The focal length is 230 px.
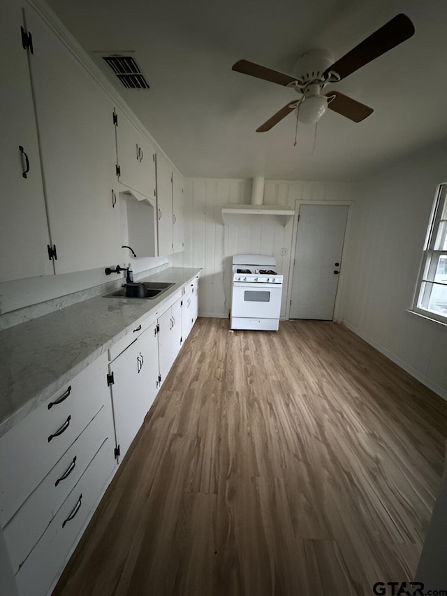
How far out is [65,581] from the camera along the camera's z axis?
3.06ft

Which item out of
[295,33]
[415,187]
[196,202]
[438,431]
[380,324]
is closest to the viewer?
[295,33]

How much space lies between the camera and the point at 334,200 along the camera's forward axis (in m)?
3.77

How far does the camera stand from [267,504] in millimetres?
1239

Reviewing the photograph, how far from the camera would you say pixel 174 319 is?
2.37m

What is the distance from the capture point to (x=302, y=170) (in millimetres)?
3211

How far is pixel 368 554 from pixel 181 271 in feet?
10.4

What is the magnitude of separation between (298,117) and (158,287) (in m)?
1.87

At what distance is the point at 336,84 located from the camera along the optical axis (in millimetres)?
1529

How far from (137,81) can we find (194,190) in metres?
2.31

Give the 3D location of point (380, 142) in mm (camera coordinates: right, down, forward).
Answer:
(1614, -1589, 2332)

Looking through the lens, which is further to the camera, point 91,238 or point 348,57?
point 91,238

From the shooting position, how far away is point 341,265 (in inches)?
158

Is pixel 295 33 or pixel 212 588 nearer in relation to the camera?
pixel 212 588

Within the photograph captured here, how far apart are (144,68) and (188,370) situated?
2458 mm

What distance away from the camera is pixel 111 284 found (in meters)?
2.14

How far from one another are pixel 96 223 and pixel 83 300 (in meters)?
0.63

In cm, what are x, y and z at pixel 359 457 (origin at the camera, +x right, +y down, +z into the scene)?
(91, 106, 152)

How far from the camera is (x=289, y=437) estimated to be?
167 centimetres

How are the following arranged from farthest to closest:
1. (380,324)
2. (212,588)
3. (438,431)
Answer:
(380,324)
(438,431)
(212,588)

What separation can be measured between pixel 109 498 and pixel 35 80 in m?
2.05

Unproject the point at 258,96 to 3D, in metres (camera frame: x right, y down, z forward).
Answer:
(0.25, -1.44, 1.63)

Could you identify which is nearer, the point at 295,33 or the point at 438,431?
the point at 295,33
